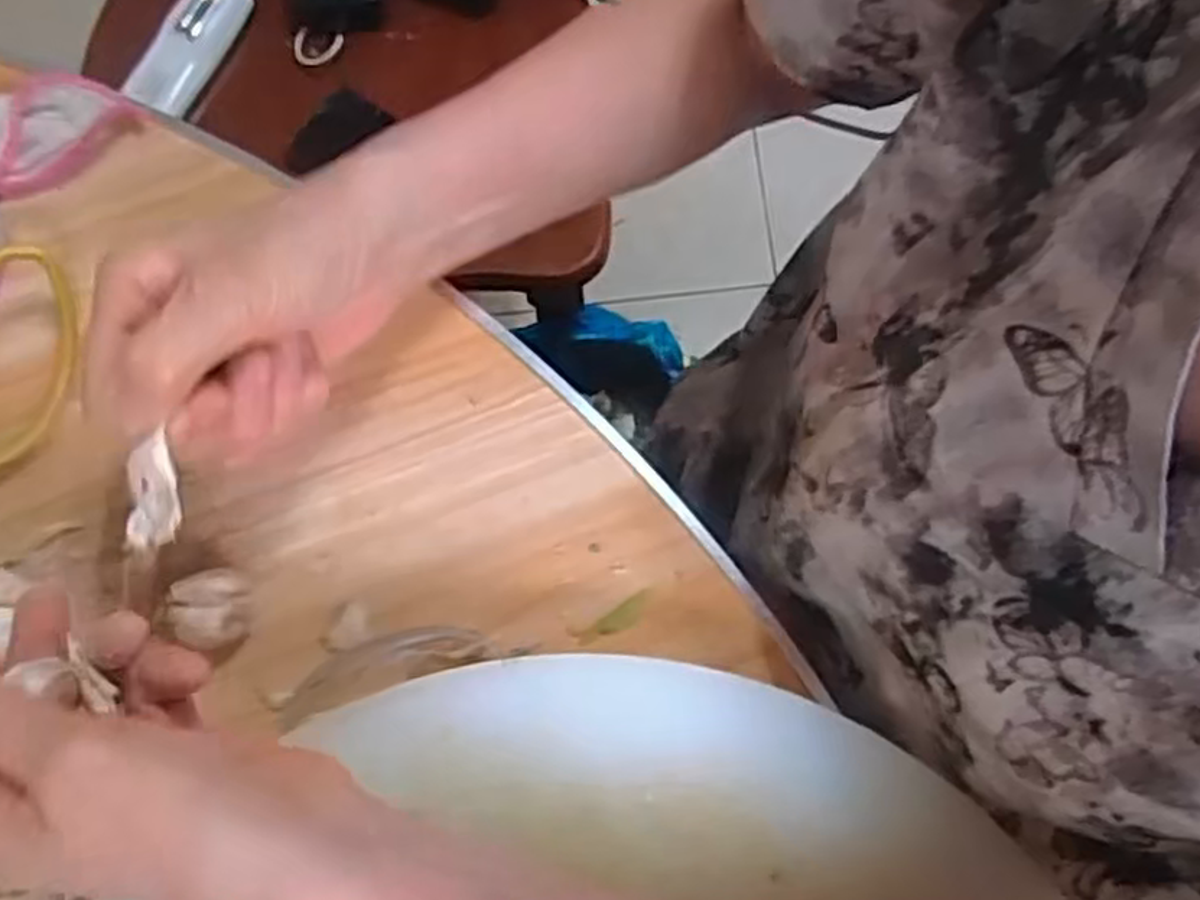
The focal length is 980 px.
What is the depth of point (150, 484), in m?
0.31
